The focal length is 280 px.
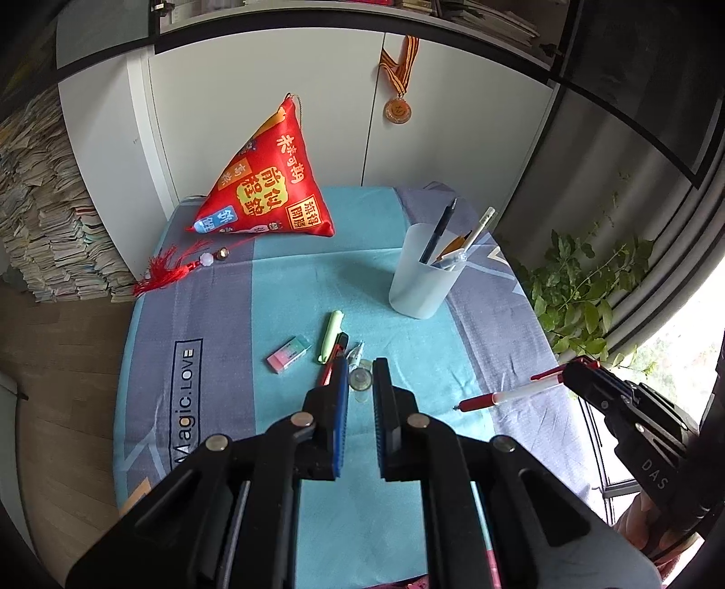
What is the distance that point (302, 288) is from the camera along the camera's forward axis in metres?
0.35

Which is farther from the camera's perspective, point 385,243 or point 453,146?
point 453,146

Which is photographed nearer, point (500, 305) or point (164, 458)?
point (164, 458)

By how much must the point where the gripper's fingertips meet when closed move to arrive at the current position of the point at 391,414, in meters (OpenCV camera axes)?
(0.009, 0.003, -0.048)

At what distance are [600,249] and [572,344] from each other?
0.26 m

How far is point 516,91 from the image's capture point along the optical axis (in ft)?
1.69

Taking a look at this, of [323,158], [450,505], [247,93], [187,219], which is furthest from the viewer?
[323,158]

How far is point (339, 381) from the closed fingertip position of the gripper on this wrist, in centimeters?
3.0

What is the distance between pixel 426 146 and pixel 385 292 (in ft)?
1.67

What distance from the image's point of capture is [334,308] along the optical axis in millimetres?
340

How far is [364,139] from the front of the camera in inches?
24.12

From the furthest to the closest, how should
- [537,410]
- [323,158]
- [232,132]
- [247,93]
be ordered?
[323,158] → [232,132] → [247,93] → [537,410]

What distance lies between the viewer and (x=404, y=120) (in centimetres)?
55.8

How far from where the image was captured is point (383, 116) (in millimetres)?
568

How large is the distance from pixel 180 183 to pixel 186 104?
0.743 feet

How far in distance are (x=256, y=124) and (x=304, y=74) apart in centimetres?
16.2

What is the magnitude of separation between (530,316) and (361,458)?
0.32 metres

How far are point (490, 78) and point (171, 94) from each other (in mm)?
765

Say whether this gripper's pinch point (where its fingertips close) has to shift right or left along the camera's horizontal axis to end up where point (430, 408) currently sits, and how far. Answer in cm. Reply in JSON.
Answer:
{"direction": "right", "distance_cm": 7.2}

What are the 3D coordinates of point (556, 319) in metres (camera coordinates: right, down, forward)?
(0.483, 0.059, 0.577)

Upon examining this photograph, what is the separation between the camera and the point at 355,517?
0.658 ft

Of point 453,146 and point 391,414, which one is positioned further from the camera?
point 453,146

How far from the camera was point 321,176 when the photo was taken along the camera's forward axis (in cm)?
67.9

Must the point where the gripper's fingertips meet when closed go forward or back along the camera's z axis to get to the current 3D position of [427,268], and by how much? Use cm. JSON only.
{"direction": "forward", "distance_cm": 14.2}

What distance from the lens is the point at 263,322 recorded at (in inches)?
12.36

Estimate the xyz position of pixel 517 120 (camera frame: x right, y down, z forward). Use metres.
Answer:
(0.443, -0.506, 0.595)

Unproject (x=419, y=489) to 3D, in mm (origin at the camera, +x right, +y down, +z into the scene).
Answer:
(55, 192, 223)
